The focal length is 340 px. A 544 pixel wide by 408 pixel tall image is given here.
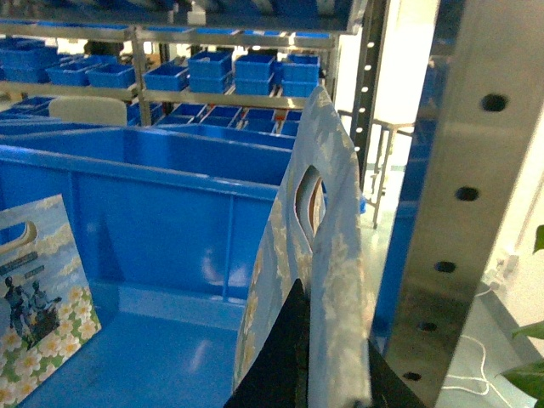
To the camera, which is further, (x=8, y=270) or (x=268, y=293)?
(x=8, y=270)

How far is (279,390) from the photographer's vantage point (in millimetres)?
61

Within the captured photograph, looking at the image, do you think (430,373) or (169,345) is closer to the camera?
(430,373)

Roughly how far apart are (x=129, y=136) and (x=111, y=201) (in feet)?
1.30

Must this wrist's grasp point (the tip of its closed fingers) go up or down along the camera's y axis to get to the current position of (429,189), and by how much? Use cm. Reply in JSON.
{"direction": "up", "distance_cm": 3.5}

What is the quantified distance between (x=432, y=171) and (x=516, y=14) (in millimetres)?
77

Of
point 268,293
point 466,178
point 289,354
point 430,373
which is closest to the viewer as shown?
point 289,354

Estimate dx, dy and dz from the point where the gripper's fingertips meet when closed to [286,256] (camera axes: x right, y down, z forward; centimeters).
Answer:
(-0.6, -0.6, 2.7)

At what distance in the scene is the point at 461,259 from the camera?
0.21 m

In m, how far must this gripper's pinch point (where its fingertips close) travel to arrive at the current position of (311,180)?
0.04

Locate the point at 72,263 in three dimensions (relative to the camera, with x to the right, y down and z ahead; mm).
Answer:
(-212, 53, 348)

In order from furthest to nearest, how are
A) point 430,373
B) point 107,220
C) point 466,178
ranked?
1. point 107,220
2. point 430,373
3. point 466,178

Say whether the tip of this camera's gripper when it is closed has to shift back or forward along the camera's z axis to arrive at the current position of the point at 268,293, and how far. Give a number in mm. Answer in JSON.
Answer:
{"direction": "forward", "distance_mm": 44}

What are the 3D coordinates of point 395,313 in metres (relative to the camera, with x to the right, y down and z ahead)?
(0.082, 0.072, 0.239)

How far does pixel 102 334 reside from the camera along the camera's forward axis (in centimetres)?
37.6

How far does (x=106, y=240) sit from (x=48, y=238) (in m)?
0.10

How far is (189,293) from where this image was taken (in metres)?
0.42

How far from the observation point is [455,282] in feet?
0.71

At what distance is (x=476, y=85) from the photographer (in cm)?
16.5

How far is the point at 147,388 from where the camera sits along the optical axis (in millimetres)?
316

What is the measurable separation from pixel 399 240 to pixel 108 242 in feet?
1.14

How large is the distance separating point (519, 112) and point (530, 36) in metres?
0.03

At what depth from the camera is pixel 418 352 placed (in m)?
0.25

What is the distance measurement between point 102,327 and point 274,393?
396mm

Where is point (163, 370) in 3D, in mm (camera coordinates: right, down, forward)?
(-115, 159, 339)

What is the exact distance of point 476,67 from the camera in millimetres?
162
